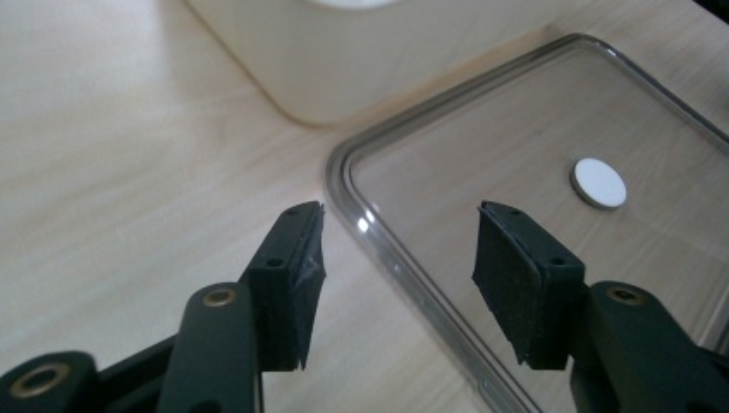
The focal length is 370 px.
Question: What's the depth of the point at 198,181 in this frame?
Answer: About 7 in.

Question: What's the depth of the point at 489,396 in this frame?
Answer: About 6 in.

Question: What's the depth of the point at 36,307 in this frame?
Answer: About 5 in.

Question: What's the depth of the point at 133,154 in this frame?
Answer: About 7 in.

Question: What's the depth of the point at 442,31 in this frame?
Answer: About 8 in.

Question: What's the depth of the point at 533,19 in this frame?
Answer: About 12 in.

